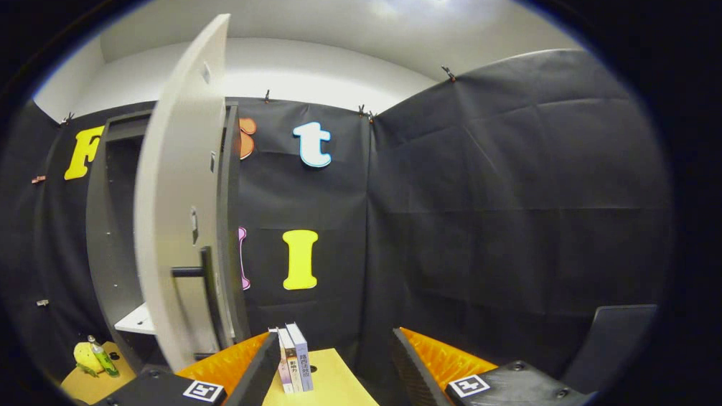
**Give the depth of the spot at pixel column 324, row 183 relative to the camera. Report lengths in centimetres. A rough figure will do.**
It's roughly 108 cm from the lens.

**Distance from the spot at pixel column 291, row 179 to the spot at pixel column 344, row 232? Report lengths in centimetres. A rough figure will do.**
About 37 cm apart.

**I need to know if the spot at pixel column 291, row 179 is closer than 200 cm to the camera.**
Yes

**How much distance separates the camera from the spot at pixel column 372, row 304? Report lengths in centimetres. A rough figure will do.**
Estimated at 103 cm.

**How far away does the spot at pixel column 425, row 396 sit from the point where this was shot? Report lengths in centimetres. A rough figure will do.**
Around 6 cm.

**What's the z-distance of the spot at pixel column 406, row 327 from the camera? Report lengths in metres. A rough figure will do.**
It's 0.86 m away.

